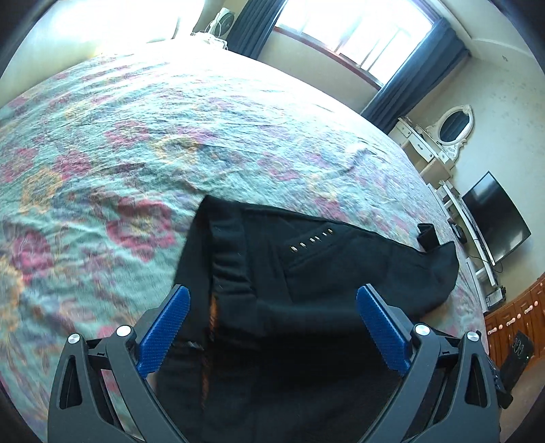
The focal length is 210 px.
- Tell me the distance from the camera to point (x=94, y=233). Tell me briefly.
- Depth: 145 mm.
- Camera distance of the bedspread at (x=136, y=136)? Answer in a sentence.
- The bedspread at (x=136, y=136) sits about 237 mm away.
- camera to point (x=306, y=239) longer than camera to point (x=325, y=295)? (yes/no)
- yes
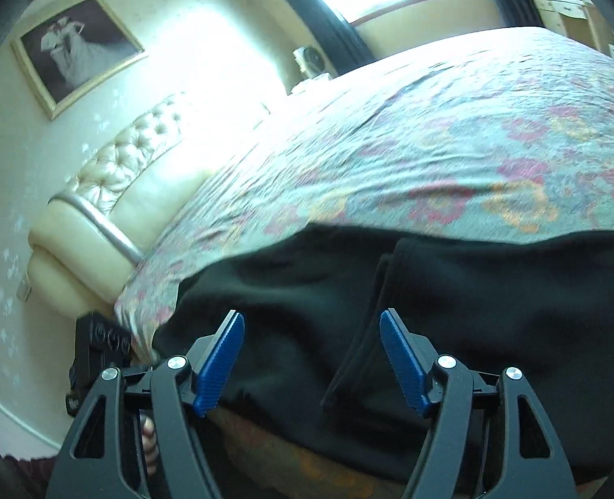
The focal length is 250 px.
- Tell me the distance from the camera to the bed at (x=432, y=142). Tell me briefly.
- Depth: 325 mm.
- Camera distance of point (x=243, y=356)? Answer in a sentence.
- Point (x=243, y=356) sits about 250 mm away.
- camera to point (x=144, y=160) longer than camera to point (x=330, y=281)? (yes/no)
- yes
